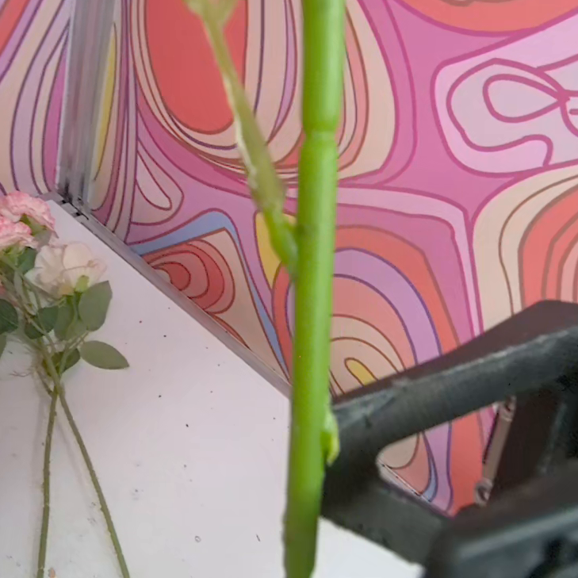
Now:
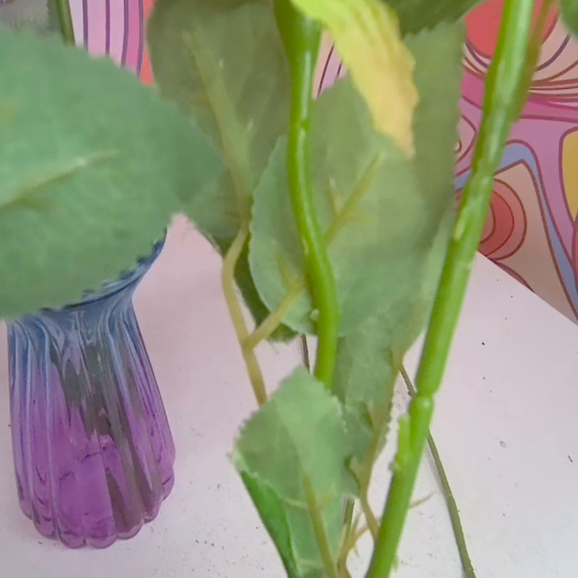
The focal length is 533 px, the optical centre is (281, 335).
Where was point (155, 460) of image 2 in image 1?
out of view
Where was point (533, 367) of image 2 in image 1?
[233, 443]
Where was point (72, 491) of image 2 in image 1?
out of view
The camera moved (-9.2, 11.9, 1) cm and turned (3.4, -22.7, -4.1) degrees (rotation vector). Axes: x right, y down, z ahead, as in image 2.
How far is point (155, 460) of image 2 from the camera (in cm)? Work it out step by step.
Same point in image 1: out of view, so can't triangulate
Estimated depth ≈ 34.4 cm
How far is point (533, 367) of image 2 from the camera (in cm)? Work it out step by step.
Same point in image 1: (233, 443)
Lens distortion: small, but non-square pixels can throw off triangulation
Estimated depth ≈ 54.8 cm
